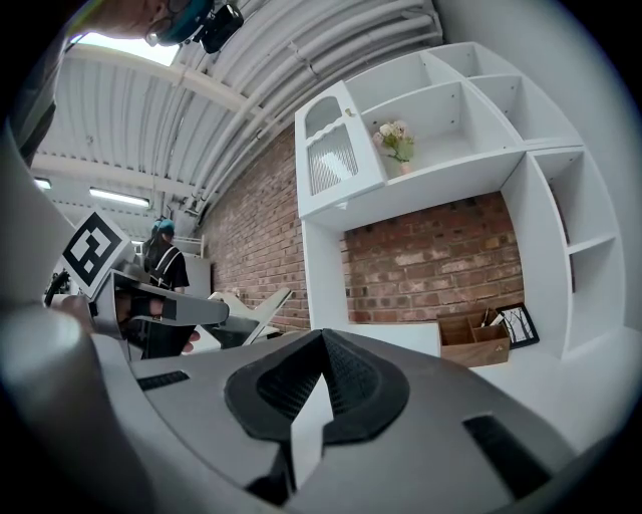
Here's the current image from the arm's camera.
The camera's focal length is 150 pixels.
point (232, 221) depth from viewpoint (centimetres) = 169
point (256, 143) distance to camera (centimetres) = 135
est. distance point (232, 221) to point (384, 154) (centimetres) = 180
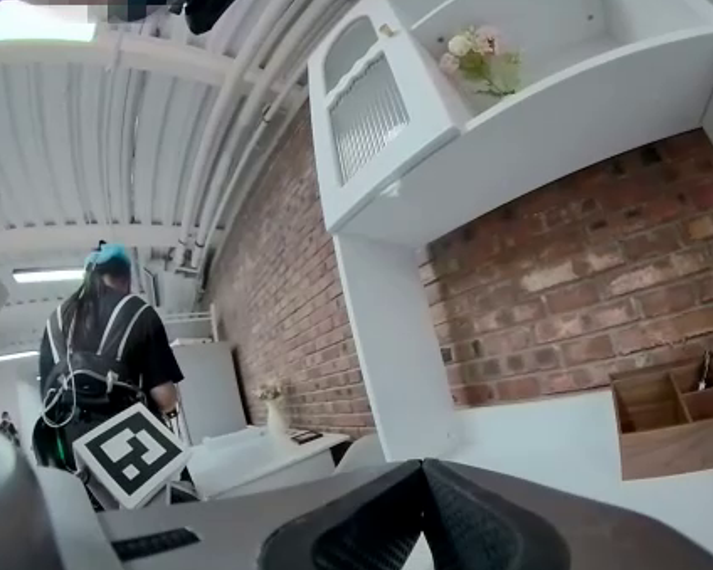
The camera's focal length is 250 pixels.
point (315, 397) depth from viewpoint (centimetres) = 118
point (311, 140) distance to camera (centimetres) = 131
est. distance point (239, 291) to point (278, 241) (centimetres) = 86
